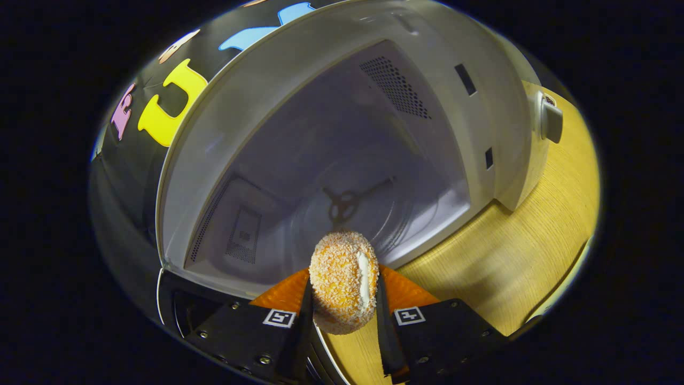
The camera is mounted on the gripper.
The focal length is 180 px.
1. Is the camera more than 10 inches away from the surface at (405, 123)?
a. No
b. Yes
a. No
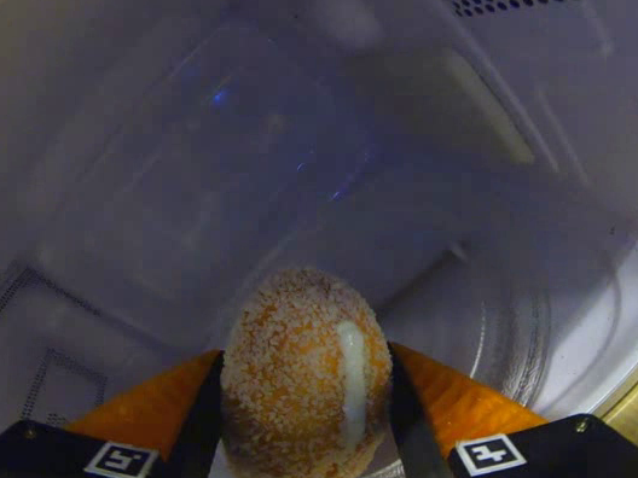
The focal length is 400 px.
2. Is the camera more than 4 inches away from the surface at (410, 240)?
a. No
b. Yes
b. Yes
